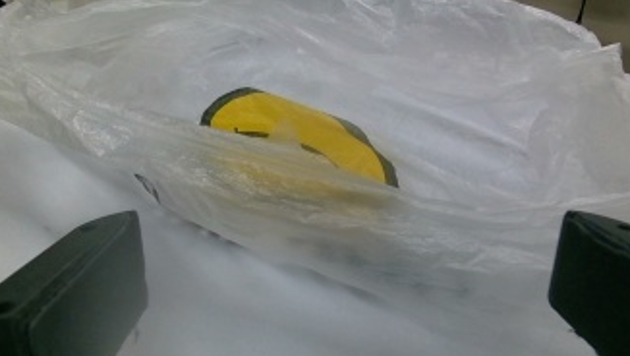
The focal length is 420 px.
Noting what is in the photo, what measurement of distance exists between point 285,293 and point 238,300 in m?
0.020

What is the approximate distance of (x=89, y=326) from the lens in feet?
0.209

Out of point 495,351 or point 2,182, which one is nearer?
point 495,351

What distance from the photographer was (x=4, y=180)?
241 millimetres

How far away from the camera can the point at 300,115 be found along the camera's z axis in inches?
8.42

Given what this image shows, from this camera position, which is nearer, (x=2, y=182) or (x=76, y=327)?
(x=76, y=327)

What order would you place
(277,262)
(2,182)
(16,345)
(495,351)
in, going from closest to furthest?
(16,345) < (495,351) < (277,262) < (2,182)

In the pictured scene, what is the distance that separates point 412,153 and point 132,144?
0.167 metres

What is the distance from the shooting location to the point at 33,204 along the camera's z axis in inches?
8.85

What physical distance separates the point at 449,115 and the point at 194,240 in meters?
0.191

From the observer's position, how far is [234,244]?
204mm

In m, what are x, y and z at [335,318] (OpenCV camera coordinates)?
(0.008, 0.058, 0.170)

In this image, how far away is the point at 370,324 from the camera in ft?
0.552

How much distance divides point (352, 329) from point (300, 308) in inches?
0.92

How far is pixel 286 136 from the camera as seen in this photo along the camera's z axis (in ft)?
0.695

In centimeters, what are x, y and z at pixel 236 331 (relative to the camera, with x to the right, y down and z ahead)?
(-3.1, 6.1, 16.4)

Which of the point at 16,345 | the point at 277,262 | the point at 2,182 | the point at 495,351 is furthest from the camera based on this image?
the point at 2,182

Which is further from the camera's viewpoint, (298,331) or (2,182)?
(2,182)

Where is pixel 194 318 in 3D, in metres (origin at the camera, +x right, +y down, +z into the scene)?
(-0.050, 0.058, 0.169)

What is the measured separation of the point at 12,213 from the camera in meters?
0.218

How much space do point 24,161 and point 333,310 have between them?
218mm

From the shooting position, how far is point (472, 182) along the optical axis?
0.796 ft

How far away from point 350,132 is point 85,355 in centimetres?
15.8
